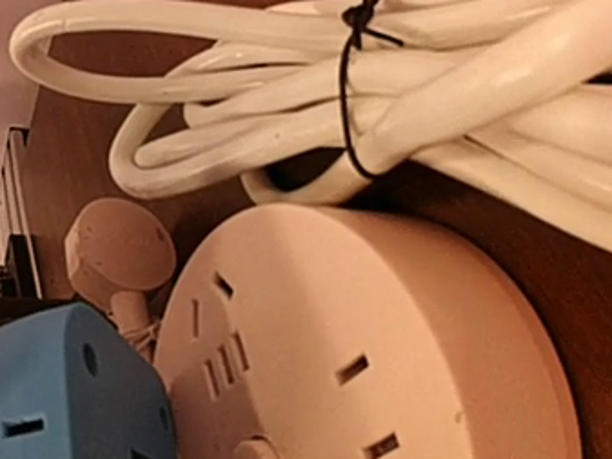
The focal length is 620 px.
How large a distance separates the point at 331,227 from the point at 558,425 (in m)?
0.046

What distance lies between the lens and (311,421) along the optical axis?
9.3 centimetres

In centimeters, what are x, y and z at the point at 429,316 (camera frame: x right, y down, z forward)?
(1.6, 1.1, 8.0)

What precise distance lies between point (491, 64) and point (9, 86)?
46.7 centimetres

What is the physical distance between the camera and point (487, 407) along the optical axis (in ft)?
0.248

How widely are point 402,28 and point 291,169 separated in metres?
0.053

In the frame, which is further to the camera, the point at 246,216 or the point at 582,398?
the point at 246,216

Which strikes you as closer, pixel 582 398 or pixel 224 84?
pixel 582 398

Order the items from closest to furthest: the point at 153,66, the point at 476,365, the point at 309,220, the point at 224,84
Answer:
the point at 476,365 → the point at 309,220 → the point at 224,84 → the point at 153,66

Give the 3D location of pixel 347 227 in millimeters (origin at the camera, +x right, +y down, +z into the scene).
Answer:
(6, 0, 93)

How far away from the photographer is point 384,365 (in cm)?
8.3

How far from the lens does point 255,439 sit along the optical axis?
101mm

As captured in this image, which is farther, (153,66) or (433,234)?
(153,66)

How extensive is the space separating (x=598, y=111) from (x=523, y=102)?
0.011 meters

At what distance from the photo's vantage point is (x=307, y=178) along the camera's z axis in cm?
13.7

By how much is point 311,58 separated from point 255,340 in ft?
0.171

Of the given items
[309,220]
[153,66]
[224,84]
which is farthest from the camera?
[153,66]

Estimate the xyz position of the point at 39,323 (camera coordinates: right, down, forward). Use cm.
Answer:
(-4.4, 1.5, 9.4)

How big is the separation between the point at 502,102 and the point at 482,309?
3.4 centimetres

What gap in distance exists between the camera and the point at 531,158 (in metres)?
0.081

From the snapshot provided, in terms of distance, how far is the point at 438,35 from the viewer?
8.9 centimetres

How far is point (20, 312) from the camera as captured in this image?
0.368ft

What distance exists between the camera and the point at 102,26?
0.415ft
